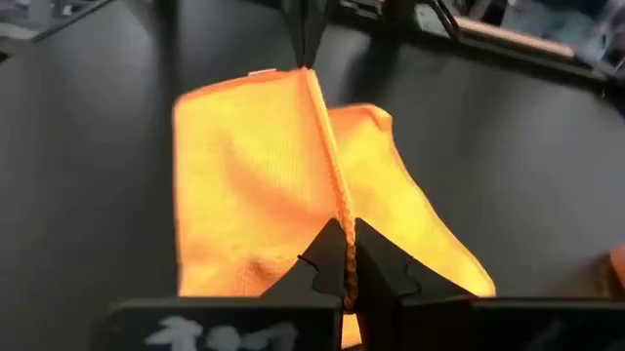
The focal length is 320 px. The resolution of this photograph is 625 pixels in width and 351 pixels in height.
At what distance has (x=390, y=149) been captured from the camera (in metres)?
0.28

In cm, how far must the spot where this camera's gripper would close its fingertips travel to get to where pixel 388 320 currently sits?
4.7

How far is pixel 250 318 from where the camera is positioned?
0.04 m

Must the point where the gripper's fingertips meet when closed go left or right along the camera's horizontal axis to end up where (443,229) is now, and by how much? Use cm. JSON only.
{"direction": "right", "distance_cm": 8.7}

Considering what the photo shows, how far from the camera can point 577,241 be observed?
262 mm

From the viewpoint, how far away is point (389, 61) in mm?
407

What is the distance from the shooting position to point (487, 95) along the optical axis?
1.330 ft

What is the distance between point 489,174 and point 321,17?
20.7 centimetres

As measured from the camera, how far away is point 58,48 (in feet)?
0.93

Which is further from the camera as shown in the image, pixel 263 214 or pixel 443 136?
pixel 443 136

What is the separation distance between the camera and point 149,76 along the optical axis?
28.5 cm

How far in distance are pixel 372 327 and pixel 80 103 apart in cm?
27.5

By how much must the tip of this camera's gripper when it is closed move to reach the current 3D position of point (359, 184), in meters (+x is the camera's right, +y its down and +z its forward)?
(0.025, -0.012, 0.140)

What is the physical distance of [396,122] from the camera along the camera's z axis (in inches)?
12.60

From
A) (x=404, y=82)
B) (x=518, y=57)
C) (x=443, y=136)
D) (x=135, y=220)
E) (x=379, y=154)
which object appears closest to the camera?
(x=135, y=220)

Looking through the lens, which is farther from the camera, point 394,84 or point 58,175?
point 394,84

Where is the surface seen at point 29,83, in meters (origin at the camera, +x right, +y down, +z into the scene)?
(-0.225, -0.074, 0.247)

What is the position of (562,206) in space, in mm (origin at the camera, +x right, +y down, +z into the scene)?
(229, 27, 289)

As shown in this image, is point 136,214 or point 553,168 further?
point 553,168

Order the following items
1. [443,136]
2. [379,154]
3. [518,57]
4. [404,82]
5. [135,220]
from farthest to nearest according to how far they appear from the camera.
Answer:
1. [518,57]
2. [404,82]
3. [443,136]
4. [379,154]
5. [135,220]

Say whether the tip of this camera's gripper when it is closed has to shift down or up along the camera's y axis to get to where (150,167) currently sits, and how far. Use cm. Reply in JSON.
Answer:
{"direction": "up", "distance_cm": 2.5}

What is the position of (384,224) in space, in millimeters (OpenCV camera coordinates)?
(50, 34, 227)

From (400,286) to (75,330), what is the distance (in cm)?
16.4

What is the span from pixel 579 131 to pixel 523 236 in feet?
0.80

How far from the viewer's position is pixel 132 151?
0.22 metres

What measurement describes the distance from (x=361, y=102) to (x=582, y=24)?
1532mm

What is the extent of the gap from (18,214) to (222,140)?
0.405ft
